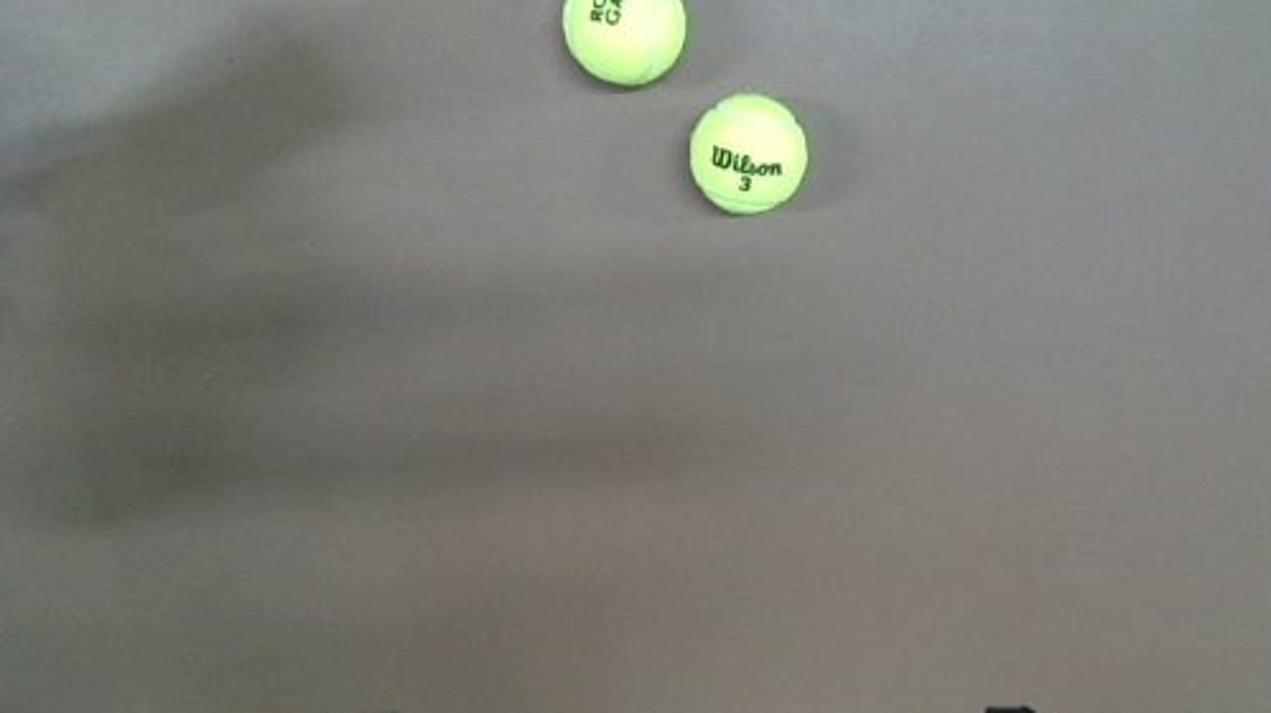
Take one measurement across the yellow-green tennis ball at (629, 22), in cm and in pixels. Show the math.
Actual size: about 6.6 cm
Edges: (564, 22), (686, 22)
Size in pixels = 686 - 564 = 122 px
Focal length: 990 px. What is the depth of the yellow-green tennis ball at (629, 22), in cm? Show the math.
Distance from the camera = focal length * actual size / size in pixels = 990 * 6.6 / 122 = 53.6 cm
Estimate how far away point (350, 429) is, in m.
0.653
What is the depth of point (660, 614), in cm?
69.0
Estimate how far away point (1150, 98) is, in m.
0.599
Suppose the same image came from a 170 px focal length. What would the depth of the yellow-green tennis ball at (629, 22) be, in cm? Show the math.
Distance from the camera = focal length * actual size / size in pixels = 170 * 6.6 / 122 = 9.2 cm
